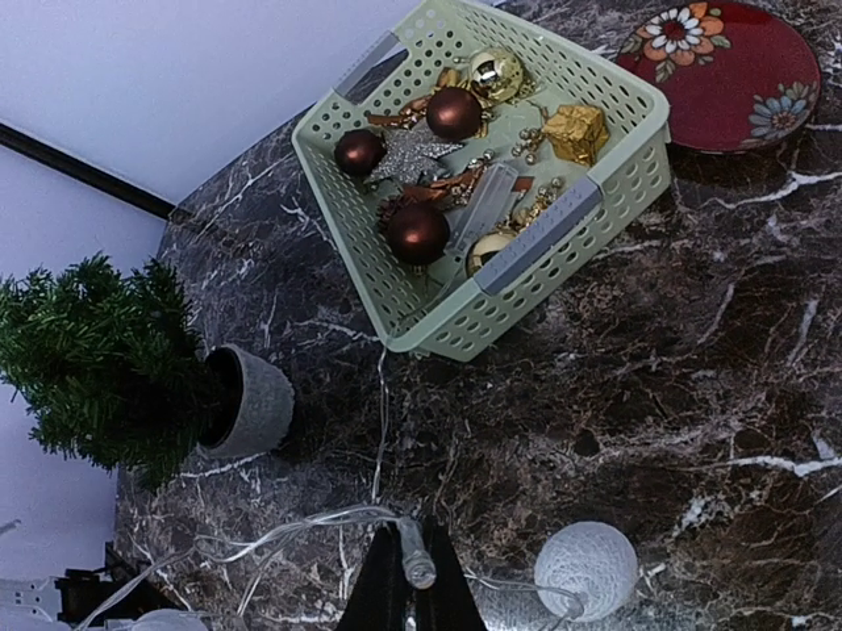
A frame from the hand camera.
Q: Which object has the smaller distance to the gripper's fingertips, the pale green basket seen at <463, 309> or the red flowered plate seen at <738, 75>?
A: pale green basket
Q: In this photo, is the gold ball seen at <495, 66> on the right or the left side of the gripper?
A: right
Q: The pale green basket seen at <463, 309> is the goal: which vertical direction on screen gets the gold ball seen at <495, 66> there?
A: down
